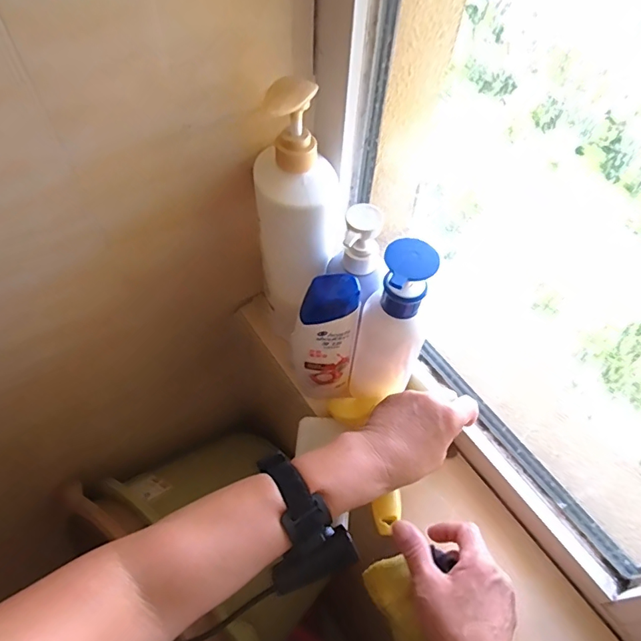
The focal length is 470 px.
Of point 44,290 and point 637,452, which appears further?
point 637,452

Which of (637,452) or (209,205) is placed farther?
(637,452)

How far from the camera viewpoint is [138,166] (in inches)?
16.59

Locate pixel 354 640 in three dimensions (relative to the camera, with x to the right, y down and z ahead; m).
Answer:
(0.079, 0.751, 1.031)

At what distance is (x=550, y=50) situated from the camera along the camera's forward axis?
1.857 feet

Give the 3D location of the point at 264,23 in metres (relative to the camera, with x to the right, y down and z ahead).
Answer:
(-0.044, -0.241, 0.415)

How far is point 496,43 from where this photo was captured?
1.875ft

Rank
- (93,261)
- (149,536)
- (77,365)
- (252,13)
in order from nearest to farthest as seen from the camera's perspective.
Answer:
1. (149,536)
2. (252,13)
3. (93,261)
4. (77,365)

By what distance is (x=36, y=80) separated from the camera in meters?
0.340

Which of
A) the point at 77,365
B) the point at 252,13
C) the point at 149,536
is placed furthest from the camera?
the point at 77,365

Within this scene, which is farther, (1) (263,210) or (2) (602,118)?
(2) (602,118)

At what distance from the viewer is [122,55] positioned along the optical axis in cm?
37.0

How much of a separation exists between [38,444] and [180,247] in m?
0.304

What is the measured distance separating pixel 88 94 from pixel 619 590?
58.8 cm

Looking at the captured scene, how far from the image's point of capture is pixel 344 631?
104.6 centimetres

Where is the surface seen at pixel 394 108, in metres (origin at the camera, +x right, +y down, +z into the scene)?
(0.086, -0.234, 0.550)

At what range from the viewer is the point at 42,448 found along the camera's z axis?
0.581 metres

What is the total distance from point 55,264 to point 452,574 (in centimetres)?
42.6

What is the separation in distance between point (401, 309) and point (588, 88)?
402 millimetres

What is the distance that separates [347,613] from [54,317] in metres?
0.983

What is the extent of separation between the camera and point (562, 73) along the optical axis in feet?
1.881

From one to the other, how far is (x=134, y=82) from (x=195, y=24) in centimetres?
6.5

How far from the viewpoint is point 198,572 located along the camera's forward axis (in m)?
0.309
